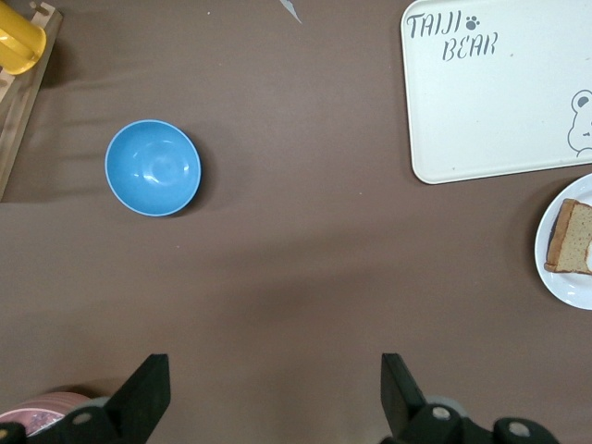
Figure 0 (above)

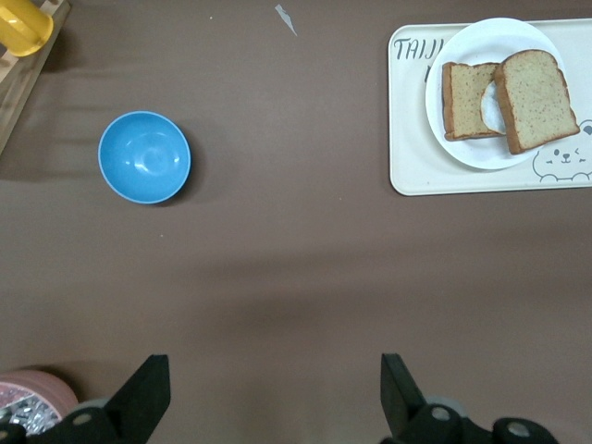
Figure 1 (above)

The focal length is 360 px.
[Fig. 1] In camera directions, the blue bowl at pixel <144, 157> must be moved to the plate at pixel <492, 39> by 0.545 m right, 0.184 m up and 0.005 m back.
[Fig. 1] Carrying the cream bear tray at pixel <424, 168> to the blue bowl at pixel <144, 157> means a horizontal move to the left in the frame.
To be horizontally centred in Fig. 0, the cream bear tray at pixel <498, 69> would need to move left.
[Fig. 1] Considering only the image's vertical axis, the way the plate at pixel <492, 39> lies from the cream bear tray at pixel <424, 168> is up.
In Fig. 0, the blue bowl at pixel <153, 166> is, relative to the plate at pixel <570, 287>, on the left.
